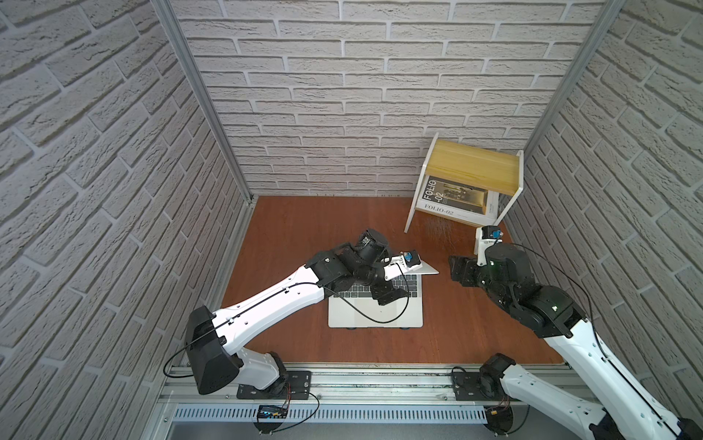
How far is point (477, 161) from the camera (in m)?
0.889
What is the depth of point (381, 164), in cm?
112.5
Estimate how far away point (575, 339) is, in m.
0.425
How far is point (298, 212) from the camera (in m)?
1.179
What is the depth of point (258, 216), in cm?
116.5
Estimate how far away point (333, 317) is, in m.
0.855
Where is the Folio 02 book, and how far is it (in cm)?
(441, 195), 96.2 cm
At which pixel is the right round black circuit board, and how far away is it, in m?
(498, 417), 0.726 m
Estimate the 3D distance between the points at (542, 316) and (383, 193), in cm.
88.5
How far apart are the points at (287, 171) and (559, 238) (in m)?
1.067
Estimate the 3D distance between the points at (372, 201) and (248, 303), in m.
0.848
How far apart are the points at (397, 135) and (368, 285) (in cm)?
64.7
